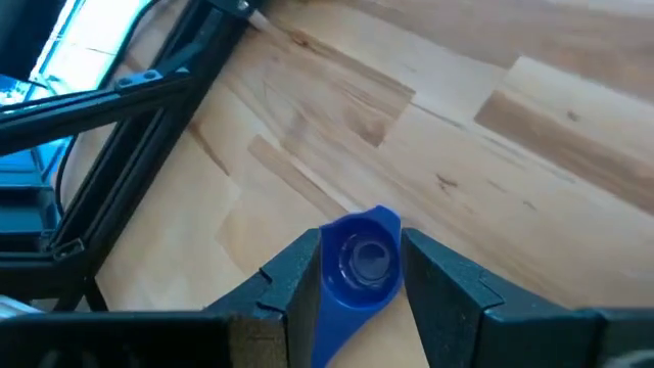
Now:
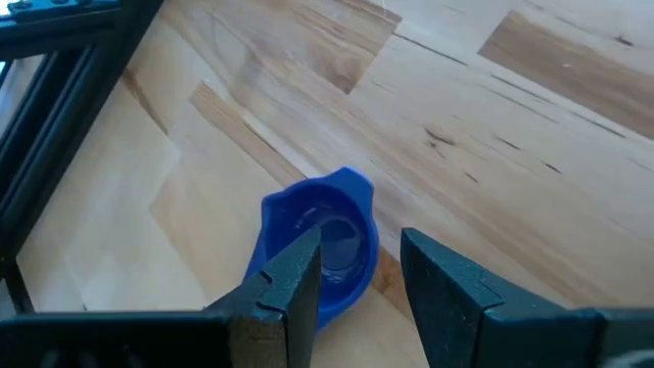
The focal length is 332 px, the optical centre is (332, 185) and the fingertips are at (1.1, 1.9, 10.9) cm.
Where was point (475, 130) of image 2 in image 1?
[472, 176]
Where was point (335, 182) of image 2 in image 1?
[372, 216]
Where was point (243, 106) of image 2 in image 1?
[293, 155]
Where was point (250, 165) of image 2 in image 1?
[301, 201]
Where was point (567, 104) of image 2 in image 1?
[538, 159]
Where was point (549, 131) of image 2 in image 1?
[525, 178]
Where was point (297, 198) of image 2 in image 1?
[343, 228]
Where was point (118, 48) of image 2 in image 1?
[181, 106]
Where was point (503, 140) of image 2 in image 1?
[492, 183]
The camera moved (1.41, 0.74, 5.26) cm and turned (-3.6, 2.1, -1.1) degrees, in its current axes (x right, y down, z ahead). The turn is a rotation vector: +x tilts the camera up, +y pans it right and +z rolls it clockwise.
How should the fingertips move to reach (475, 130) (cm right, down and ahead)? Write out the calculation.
In image 1: (472, 176)
Lens distortion: small
Corrected for the turn = (472, 176) rotated by (3.6, -2.1, 1.1) degrees = (459, 158)
Shift in y = 158 − 130 = 28 px
Pixels from centre = 158 − 185 = -27 px
Depth = (focal length × move down − pixels from centre × move ahead) / shift = (332 × 0.74 − (-27) × 5.26) / 28 = (245.68 − (-142.02)) / 28 = 387.7 / 28 = 13.8 cm
Right of the camera = (x − centre x) × depth / focal length = (475 − 332) × 13.8 / 332 = 5.9 cm
Down from the camera = (y − centre y) × depth / focal length = (130 − 185) × 13.8 / 332 = -2.3 cm
Offset = (right, down, depth) − fingertips = (5.9, -2.3, 13.8) − (1.1, 1.9, 10.9) = (4.8, -4.2, 2.9) cm
Between the fingers? no
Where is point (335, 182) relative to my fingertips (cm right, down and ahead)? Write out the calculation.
In image 1: (372, 216)
Lens distortion: small
Corrected for the turn = (372, 216) rotated by (3.6, -2.1, 1.1) degrees = (359, 196)
Shift in x = 359 − 335 = 24 px
Pixels from centre = 359 − 332 = 27 px
Depth = (focal length × move right − pixels from centre × move ahead) / shift = (332 × 1.41 − 27 × 5.26) / 24 = (468.12 − 142.02) / 24 = 326.1 / 24 = 13.6 cm
Right of the camera = (x − centre x) × depth / focal length = (335 − 332) × 13.6 / 332 = 0.1 cm
Down from the camera = (y − centre y) × depth / focal length = (182 − 185) × 13.6 / 332 = -0.1 cm
Offset = (right, down, depth) − fingertips = (0.1, -0.1, 13.6) − (1.1, 1.9, 10.9) = (-1.0, -2.0, 2.7) cm
Between the fingers? no
